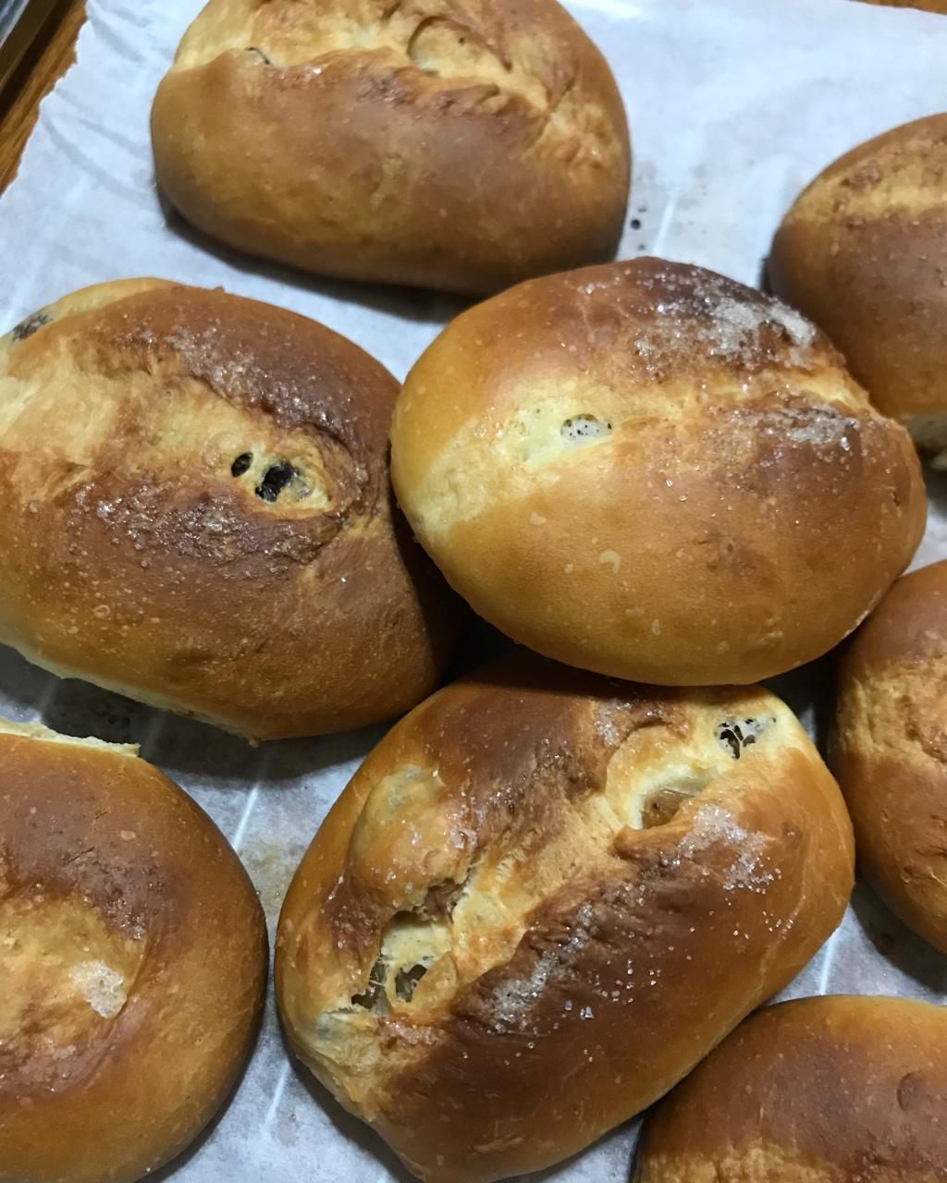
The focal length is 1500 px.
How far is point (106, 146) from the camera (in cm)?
39.4
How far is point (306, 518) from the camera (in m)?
0.32
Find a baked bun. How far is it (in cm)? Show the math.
Location: (652, 477)
Edge pixels: (401, 401), (913, 548)
Apparent span = √((913 − 401)² + (548 − 401)²) = 533 px
Real span ≈ 10.7 cm
Distance from the camera = focal length × real span / apparent span = 1500 × 10.7 / 533 = 30.1 cm
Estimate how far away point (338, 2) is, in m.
0.36
